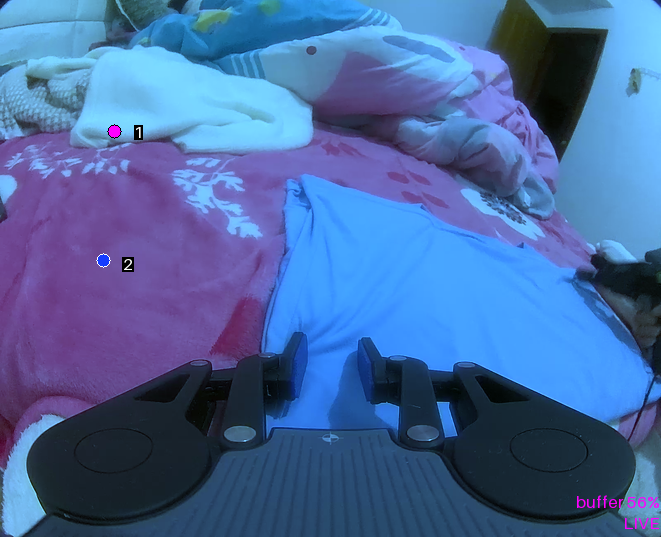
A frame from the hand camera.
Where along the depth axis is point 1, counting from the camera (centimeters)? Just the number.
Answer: 28.2
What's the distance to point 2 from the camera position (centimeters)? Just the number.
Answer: 14.6
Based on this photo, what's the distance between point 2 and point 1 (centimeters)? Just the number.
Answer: 25.1
